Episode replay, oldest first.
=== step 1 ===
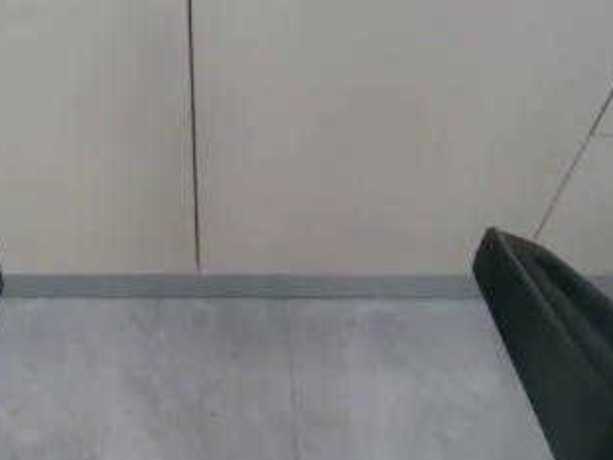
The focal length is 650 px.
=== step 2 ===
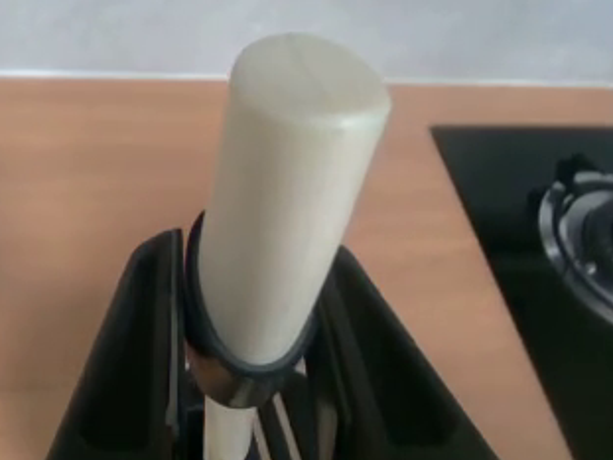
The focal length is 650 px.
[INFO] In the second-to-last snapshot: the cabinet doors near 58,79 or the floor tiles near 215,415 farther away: the floor tiles
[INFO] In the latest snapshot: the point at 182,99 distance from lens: 63.0 cm
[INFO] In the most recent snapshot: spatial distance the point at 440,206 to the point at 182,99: 26.5 cm
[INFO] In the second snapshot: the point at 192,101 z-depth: 63.1 cm
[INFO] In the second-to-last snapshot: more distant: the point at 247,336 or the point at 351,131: the point at 247,336
